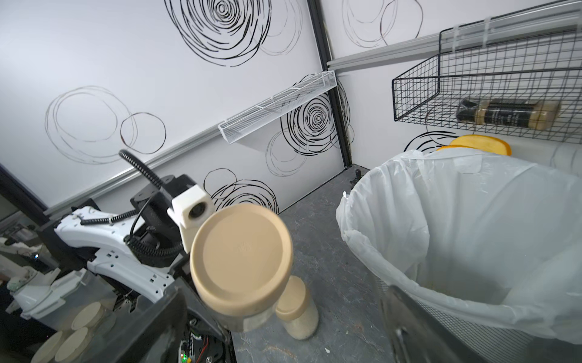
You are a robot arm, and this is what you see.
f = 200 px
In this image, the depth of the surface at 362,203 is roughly 344mm.
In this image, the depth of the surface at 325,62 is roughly 788mm.
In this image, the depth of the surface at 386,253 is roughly 408mm.
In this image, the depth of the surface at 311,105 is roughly 843mm.
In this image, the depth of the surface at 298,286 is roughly 440mm.
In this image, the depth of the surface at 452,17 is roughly 435mm.
